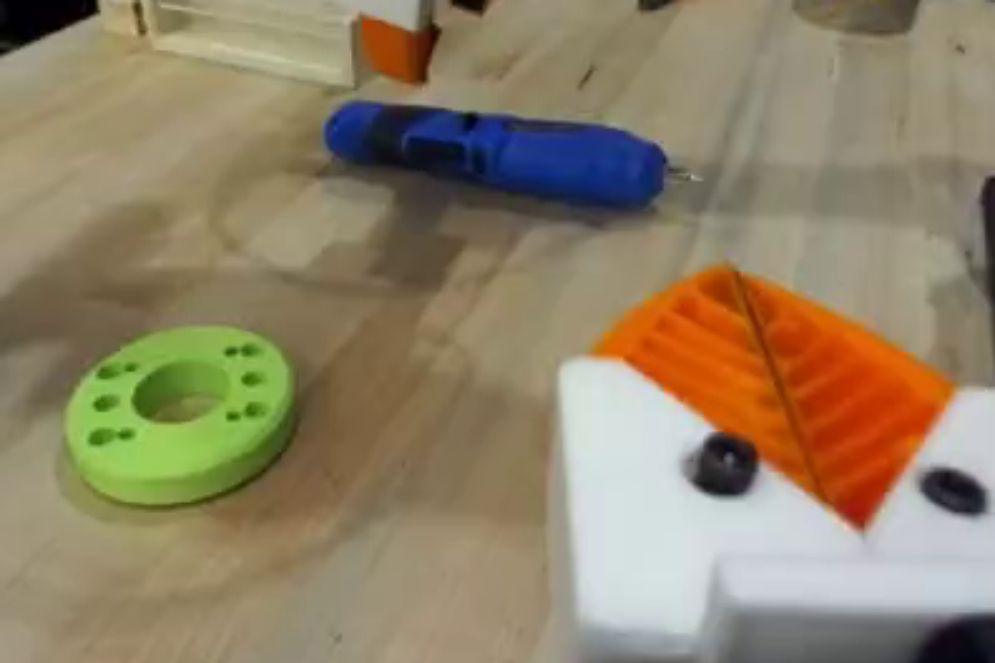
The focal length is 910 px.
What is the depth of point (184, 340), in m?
0.398
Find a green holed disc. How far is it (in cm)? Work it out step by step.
Position in the image: (179, 413)
Edge pixels: (66, 415), (292, 415)
Span in the image = 292 - 66 = 226 px
Actual span ≈ 8.7 cm
Depth = focal length × actual span / span in the image = 910 × 8.7 / 226 = 35.0 cm
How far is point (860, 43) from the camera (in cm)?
76.5
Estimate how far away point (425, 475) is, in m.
0.364
